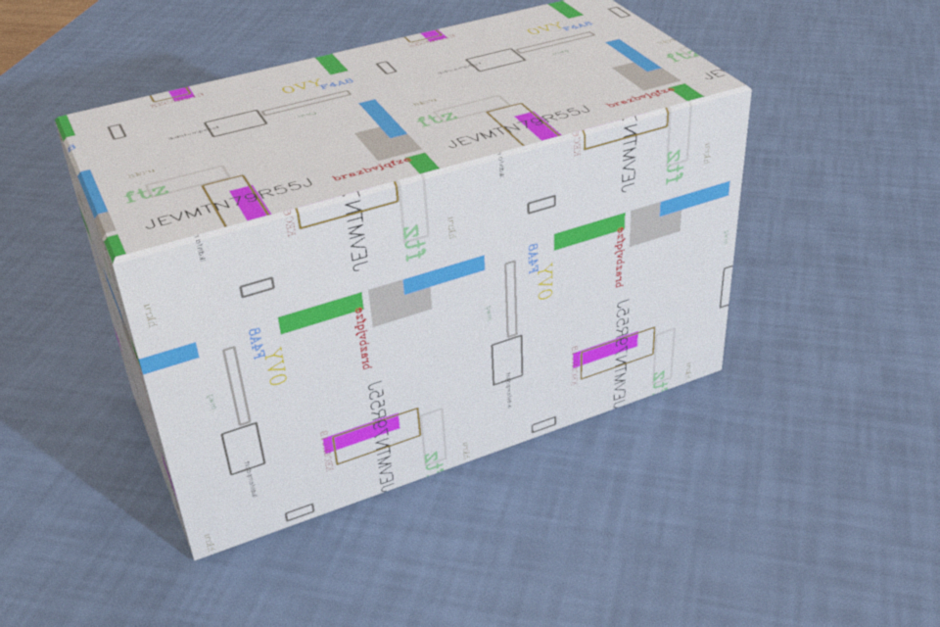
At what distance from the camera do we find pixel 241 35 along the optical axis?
18.62 inches

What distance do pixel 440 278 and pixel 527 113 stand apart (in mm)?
39

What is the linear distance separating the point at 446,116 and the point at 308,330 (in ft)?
0.172

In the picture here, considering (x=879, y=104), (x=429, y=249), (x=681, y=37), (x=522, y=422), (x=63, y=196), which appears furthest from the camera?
(x=681, y=37)

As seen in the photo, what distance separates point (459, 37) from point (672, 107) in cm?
5.9

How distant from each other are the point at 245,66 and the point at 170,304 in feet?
0.845

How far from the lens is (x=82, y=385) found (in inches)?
11.72

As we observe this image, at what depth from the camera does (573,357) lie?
26.5 centimetres

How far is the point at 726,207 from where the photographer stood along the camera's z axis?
10.24 inches

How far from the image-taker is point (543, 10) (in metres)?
0.282

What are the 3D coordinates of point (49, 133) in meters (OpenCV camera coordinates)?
(-0.148, -0.063, 0.411)

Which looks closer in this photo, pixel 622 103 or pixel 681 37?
pixel 622 103

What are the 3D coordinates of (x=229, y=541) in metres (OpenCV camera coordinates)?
(-0.051, 0.049, 0.249)

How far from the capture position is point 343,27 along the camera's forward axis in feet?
1.557

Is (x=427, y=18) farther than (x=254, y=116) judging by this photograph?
Yes

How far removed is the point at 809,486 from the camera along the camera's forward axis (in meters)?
0.258

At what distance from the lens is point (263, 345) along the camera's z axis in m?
0.225
